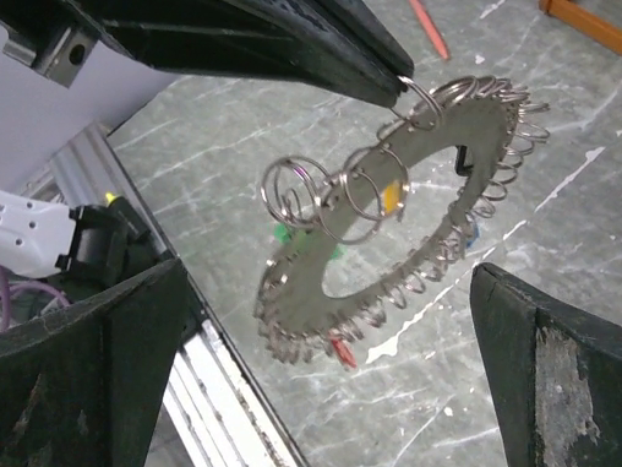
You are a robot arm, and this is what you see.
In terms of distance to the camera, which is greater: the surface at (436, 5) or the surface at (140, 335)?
surface at (436, 5)
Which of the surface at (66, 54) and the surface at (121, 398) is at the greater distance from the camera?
surface at (66, 54)
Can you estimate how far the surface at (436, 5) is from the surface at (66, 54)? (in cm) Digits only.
58.7
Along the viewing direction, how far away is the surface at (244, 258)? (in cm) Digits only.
57.5
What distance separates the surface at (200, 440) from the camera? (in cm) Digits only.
51.5
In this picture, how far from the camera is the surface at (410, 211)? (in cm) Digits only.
52.3
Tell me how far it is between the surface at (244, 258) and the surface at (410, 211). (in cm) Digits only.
20.1
